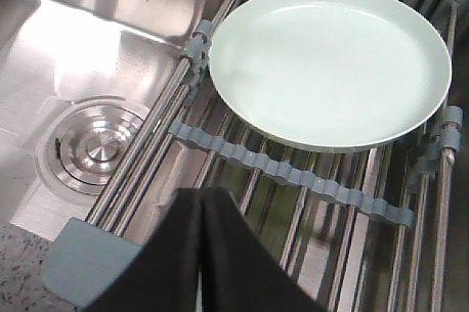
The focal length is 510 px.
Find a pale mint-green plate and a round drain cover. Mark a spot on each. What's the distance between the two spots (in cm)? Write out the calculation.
Pale mint-green plate: pixel (330, 64), depth: about 41.1 cm
Round drain cover: pixel (90, 146), depth: about 52.4 cm
Gap across the image: about 23.2 cm
Depth gap = 52.4 - 41.1 = 11.3 cm
Straight-line distance = sqrt(gap across the image^2 + depth gap^2) = sqrt(23.2^2 + 11.3^2) = 25.8 cm
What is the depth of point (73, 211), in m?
0.477
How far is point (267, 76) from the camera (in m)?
0.405
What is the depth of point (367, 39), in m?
0.423
